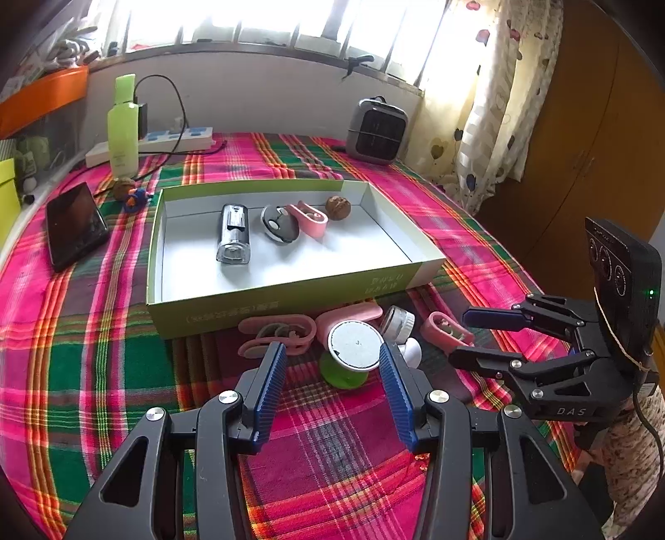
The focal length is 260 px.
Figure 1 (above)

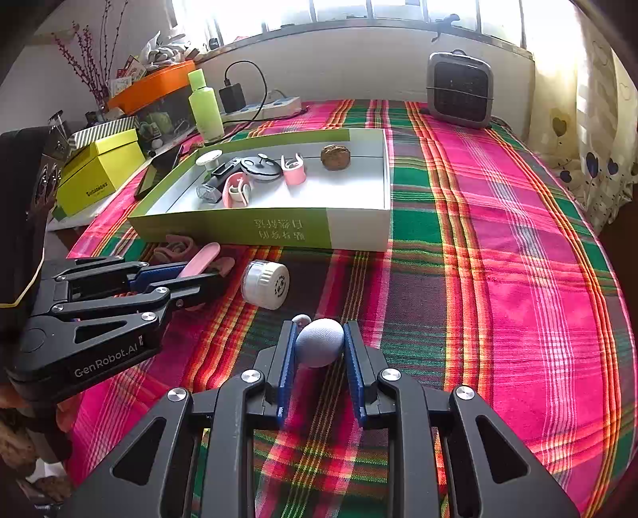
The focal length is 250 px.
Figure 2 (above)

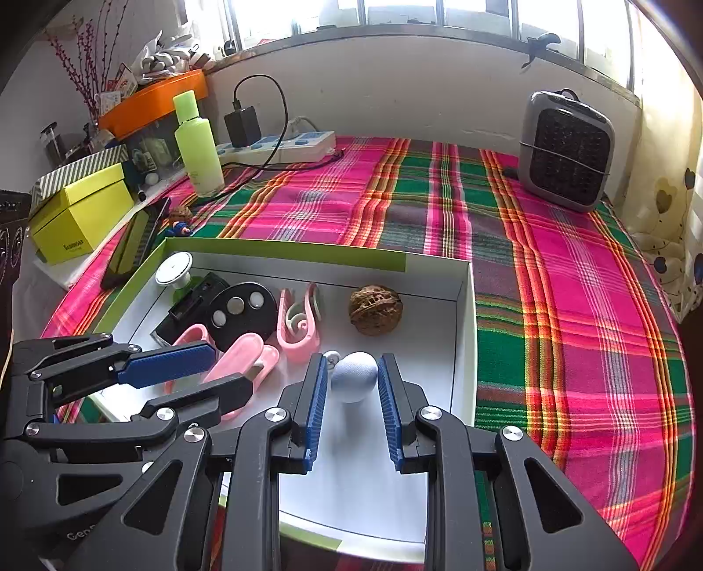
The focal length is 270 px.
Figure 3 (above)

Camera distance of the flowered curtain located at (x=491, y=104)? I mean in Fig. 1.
I'd estimate 444 mm.
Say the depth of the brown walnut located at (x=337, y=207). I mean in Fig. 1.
Maybe 267 mm.
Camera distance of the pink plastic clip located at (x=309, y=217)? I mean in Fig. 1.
240 mm, roughly.
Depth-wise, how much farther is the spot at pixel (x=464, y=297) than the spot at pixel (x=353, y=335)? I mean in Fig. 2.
Approximately 24 mm.
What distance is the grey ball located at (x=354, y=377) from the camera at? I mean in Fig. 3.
117 mm or so.
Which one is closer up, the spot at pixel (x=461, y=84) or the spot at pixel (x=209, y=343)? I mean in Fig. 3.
Going with the spot at pixel (x=209, y=343).
